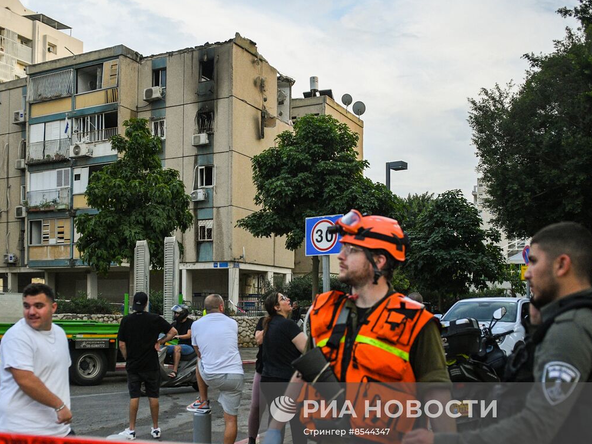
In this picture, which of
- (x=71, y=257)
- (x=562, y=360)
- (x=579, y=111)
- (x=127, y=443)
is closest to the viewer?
(x=562, y=360)

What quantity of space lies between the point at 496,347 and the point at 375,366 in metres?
5.29

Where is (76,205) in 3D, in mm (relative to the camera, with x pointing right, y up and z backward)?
(-11815, 888, -37901)

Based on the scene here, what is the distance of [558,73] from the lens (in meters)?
21.9

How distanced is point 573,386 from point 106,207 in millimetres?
24357

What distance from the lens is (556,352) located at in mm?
2384

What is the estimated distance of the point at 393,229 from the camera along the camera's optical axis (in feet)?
10.8

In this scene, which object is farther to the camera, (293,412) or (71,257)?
(71,257)

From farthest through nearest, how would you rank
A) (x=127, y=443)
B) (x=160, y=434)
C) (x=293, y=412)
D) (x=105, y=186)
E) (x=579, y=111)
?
(x=105, y=186), (x=579, y=111), (x=160, y=434), (x=293, y=412), (x=127, y=443)

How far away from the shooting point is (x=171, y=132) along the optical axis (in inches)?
1461

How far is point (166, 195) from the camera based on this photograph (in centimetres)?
2535

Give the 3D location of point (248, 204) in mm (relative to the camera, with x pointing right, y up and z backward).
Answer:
(-2463, 909, -36819)

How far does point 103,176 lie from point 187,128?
38.1 feet

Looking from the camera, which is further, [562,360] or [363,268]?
[363,268]

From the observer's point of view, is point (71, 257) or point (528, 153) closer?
point (528, 153)

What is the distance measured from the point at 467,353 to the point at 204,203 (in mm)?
29584

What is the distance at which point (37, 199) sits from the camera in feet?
129

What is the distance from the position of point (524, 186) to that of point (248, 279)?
739 inches

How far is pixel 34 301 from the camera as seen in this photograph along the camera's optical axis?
4.38m

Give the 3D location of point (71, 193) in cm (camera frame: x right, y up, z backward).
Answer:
(-1213, 156, -3808)

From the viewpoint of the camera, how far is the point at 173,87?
36854mm

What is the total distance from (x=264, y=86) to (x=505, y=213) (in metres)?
18.5

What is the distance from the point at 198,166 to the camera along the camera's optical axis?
36.3m
